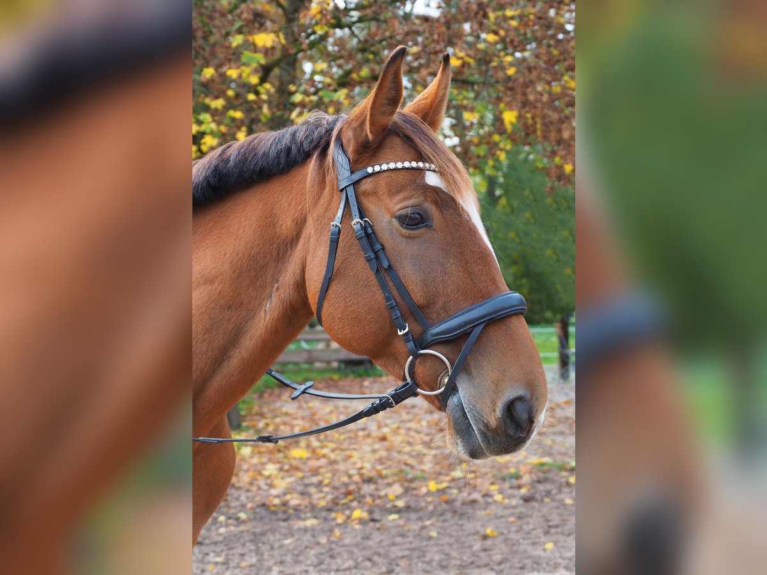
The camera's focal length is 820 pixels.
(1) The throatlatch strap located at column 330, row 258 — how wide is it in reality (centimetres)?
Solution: roughly 1 centimetre
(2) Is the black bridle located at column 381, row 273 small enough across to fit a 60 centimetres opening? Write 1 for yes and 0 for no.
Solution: 1
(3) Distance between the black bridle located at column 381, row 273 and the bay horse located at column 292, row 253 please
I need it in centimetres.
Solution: Roughly 19 centimetres.
